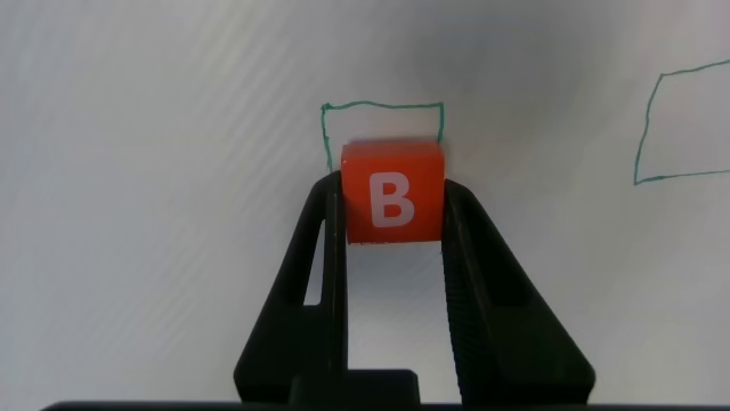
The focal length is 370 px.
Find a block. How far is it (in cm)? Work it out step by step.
Position in the image: (391, 169)
Endpoints: (343, 193), (442, 189)
Span in pixels = √((442 - 343)² + (193 - 189)²) = 99 px
Actual span ≈ 3.0 cm
Depth = focal length × actual span / span in pixels = 370 × 3.0 / 99 = 11.2 cm
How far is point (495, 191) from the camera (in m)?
0.136
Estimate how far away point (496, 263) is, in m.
0.091
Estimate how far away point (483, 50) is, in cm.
11.3
